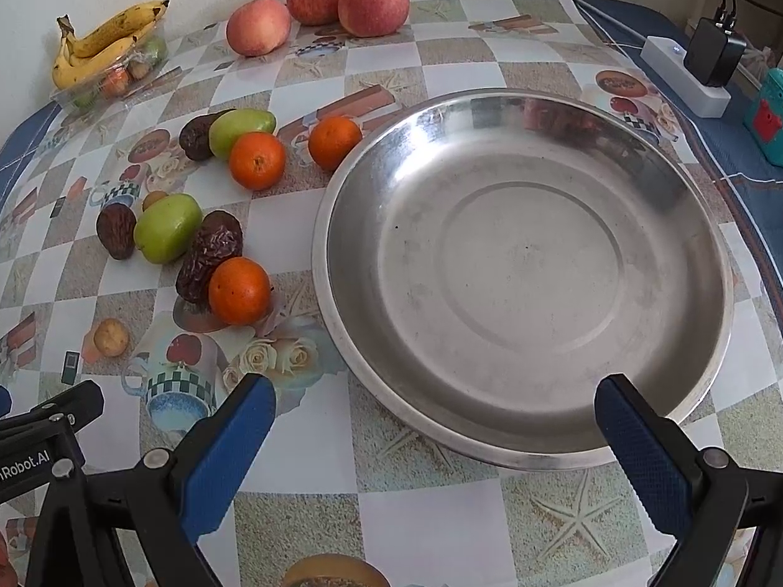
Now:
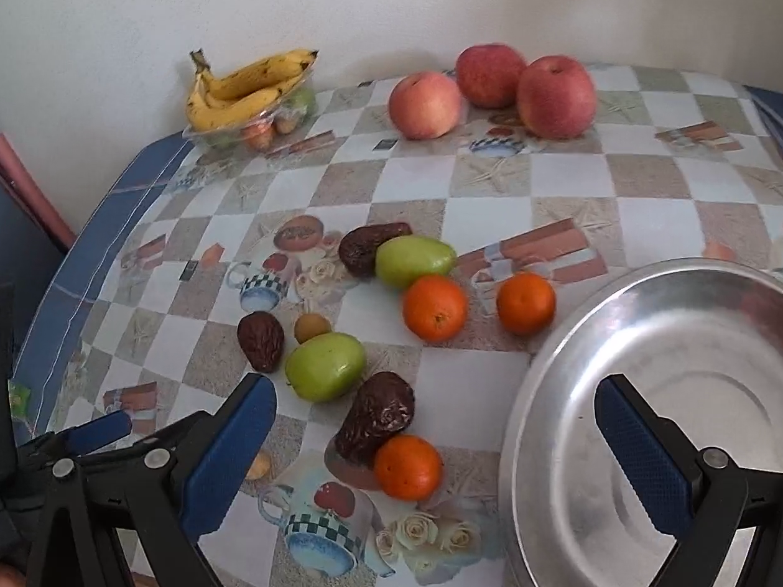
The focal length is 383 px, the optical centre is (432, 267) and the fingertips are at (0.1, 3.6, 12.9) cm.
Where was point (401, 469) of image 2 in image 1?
[228, 281]
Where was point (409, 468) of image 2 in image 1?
[234, 278]
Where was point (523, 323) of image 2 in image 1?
[331, 156]
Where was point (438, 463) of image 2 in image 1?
[265, 279]
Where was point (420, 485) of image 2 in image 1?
[247, 296]
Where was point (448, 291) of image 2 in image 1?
[266, 141]
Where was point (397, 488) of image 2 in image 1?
[227, 303]
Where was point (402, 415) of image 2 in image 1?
[228, 240]
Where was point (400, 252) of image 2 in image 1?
[227, 123]
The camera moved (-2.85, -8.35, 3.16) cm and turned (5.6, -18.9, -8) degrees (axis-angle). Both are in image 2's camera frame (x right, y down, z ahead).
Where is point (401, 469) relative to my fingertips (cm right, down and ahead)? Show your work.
Match in image 1: (228, 281)
Lens distortion: too large to triangulate
Depth by eye ≈ 17.0 cm
Right of the camera ≈ -1.5 cm
Down from the camera ≈ 10.0 cm
From the fingertips = (right, down, depth) - fingertips = (-1.5, 10.0, 17.0) - (0.1, 3.6, 12.9) = (-1.6, 6.4, 4.1) cm
Between the fingers? no
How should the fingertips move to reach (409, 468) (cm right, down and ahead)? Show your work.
Match in image 1: (234, 278)
Lens distortion: too large to triangulate
Depth by eye ≈ 17.0 cm
Right of the camera ≈ -1.1 cm
Down from the camera ≈ 9.9 cm
From the fingertips = (right, down, depth) - fingertips = (-1.1, 9.9, 17.0) - (0.1, 3.6, 12.9) = (-1.2, 6.3, 4.1) cm
Between the fingers? no
